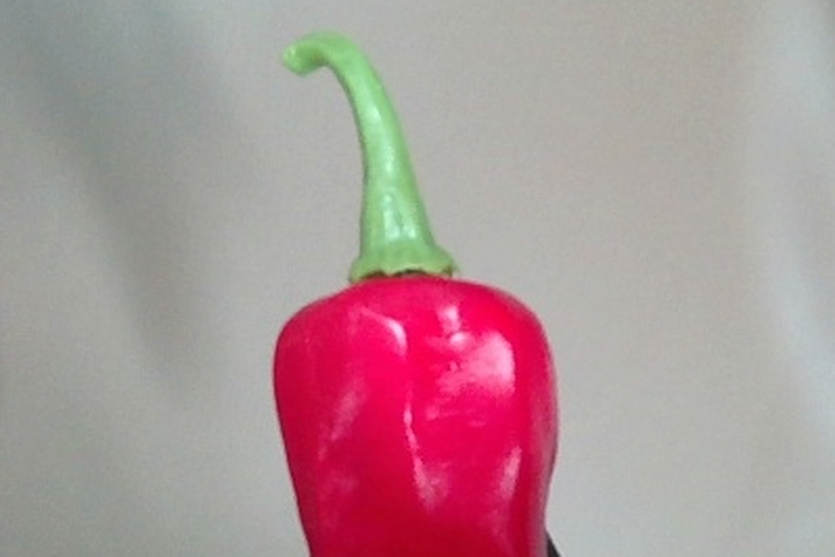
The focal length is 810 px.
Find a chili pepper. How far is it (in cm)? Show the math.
Pixel: (413, 377)
Opposite edges: (277, 407), (555, 407)
Span in pixels = 555 − 277 = 278 px
Actual span ≈ 3.9 cm
Distance = focal length × actual span / span in pixels = 810 × 3.9 / 278 = 11.4 cm
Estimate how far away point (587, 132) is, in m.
0.409
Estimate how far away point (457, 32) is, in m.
0.385
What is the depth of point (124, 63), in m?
0.344
